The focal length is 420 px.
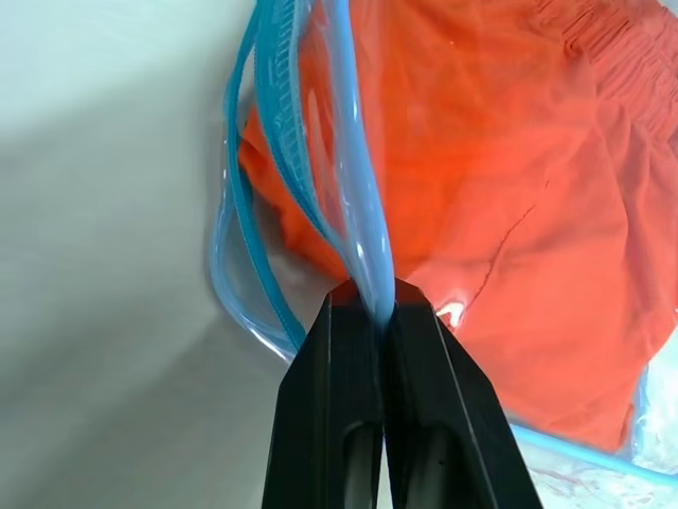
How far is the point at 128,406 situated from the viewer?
95 millimetres

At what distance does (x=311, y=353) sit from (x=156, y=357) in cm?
5.3

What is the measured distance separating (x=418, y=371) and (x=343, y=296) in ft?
0.062

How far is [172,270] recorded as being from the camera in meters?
0.109

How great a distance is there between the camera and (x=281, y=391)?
63 millimetres

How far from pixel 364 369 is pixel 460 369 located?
0.049 feet

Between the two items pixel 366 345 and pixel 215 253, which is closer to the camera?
pixel 366 345

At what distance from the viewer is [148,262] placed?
10.7 centimetres

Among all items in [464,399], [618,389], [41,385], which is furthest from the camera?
[618,389]

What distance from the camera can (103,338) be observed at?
97mm

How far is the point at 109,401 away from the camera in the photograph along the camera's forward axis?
0.307 ft

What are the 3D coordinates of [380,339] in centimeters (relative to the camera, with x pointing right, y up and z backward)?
(0.8, -1.5, -7.3)

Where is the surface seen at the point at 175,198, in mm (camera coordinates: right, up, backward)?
(-43, 15, -115)

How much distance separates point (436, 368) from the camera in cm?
6.3

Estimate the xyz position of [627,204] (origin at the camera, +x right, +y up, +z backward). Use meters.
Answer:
(0.134, 0.023, -0.189)

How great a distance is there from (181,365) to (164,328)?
0.010 meters

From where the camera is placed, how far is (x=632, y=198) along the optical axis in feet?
0.623

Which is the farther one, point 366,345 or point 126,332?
point 126,332

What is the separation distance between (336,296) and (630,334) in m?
0.162

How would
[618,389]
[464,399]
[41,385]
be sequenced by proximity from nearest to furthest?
[464,399] < [41,385] < [618,389]

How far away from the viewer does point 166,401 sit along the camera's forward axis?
9.7 centimetres
